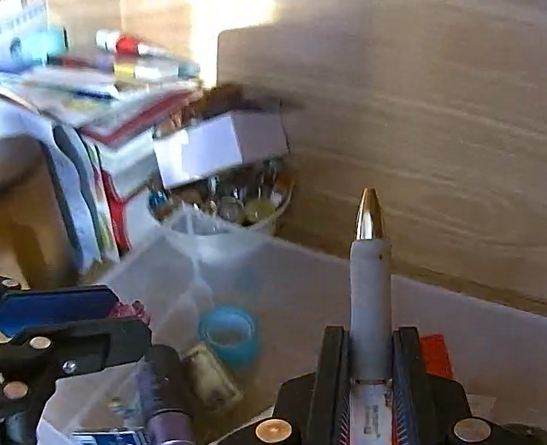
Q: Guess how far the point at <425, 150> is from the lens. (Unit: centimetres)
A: 30 cm.
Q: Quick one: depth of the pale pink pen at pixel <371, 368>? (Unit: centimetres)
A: 11 cm.
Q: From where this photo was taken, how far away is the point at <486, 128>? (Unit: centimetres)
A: 27 cm.
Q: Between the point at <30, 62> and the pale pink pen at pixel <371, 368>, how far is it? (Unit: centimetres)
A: 42 cm.
